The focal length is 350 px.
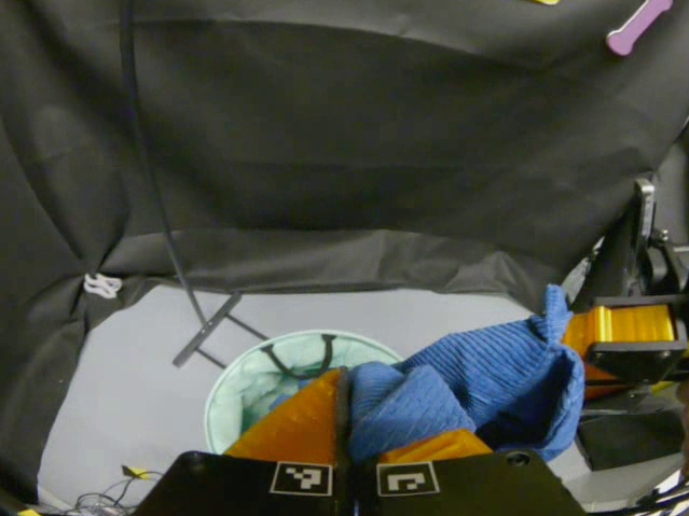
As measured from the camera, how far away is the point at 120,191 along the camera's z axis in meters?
0.727

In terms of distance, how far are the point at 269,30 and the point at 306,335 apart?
58.7 centimetres

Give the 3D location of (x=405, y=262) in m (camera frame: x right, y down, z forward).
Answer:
(0.181, 0.016, 1.011)

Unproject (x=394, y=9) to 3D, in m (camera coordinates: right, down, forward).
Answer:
(0.076, -0.453, 0.415)

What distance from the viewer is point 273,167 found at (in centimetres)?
68.9

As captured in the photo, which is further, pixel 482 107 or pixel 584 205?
pixel 584 205

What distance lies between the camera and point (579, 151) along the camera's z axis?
0.645 meters

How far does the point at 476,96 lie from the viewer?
554mm

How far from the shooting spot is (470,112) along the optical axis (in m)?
0.587

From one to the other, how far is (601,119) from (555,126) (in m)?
0.134

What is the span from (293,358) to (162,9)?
2.396 ft

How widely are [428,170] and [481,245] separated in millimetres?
358

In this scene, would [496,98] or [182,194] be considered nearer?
[496,98]

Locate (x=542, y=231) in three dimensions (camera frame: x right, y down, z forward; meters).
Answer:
(0.542, -0.072, 0.833)

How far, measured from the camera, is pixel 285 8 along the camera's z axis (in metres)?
0.405

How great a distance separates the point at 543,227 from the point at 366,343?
60.7cm

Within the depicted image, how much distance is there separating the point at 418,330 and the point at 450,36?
3.072 feet

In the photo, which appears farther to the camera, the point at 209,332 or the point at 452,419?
the point at 209,332

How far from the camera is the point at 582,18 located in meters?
0.373

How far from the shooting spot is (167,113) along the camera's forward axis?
1.810 ft

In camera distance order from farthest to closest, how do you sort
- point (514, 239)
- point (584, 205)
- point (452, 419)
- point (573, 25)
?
point (514, 239) > point (584, 205) > point (573, 25) > point (452, 419)

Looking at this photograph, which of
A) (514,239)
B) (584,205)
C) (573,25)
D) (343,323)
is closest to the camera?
(573,25)

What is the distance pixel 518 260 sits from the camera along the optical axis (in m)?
0.948
